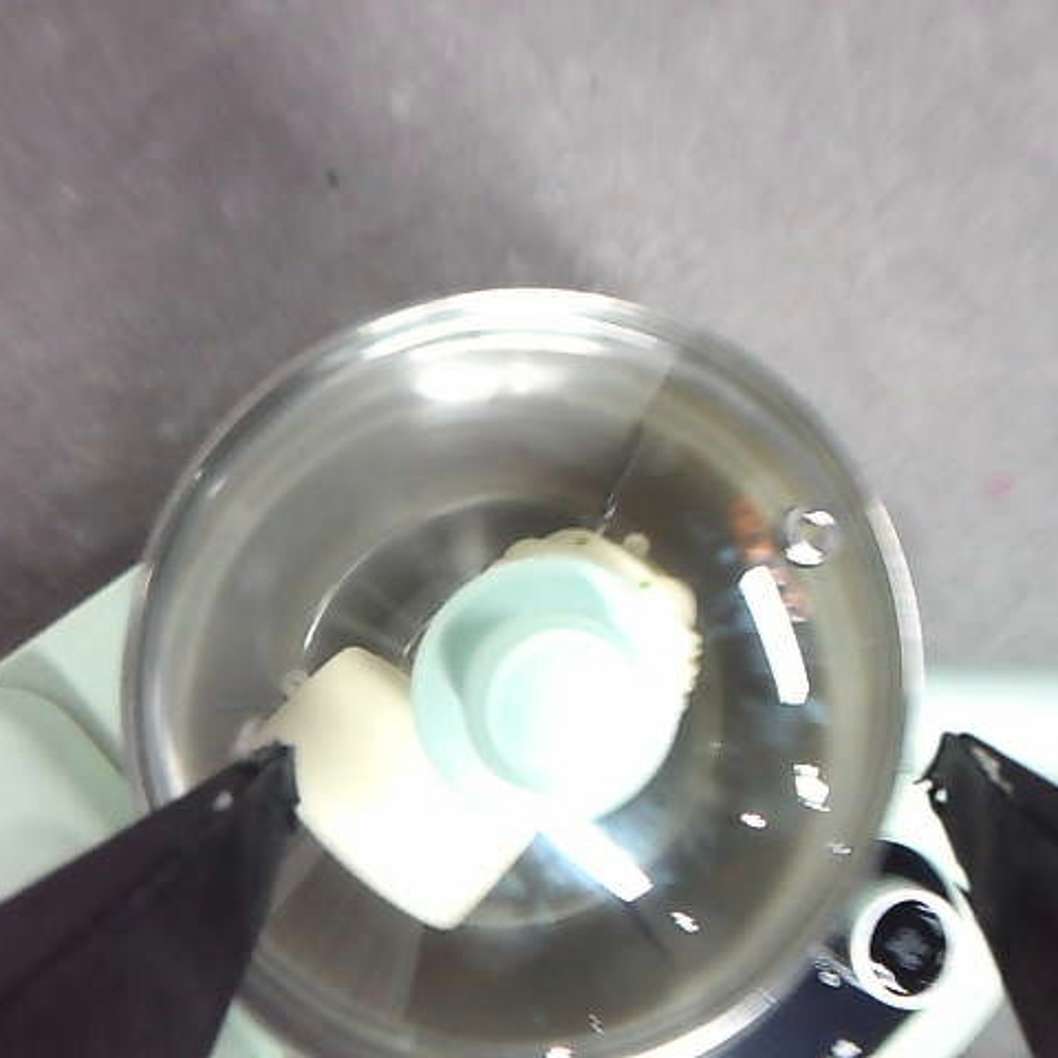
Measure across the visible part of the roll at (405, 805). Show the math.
True size: about 6.0 cm
Edge pixels: (298, 689), (486, 893)
Size in pixels = sqrt((486 - 298)^2 + (893 - 689)^2) = 277 px
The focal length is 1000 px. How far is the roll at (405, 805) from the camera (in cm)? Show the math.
Depth = focal length * true size / size in pixels = 1000 * 6.0 / 277 = 21.7 cm
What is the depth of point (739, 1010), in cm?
20.7
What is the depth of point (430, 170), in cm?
36.3
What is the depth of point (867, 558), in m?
0.218
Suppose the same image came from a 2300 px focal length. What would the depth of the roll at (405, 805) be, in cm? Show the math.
Depth = focal length * true size / size in pixels = 2300 * 6.0 / 277 = 49.8 cm
